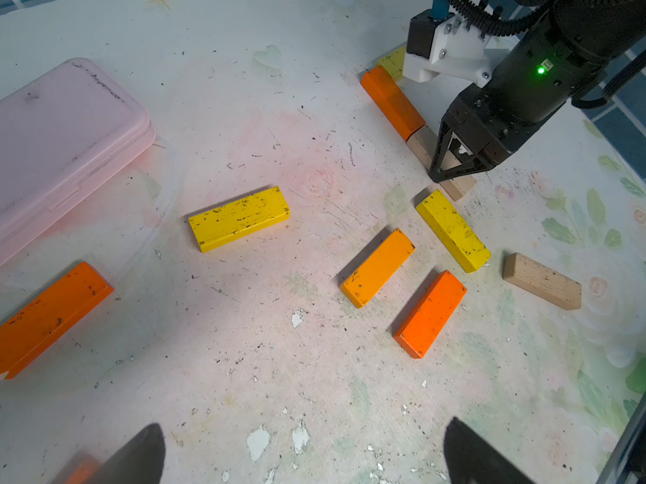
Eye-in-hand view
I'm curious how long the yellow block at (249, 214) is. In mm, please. 86mm
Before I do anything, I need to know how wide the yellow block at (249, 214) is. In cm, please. 3.2cm
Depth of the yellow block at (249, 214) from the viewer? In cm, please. 26.3cm
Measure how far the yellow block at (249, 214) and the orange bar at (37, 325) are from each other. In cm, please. 17.6cm
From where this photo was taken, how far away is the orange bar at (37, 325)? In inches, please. 8.3in
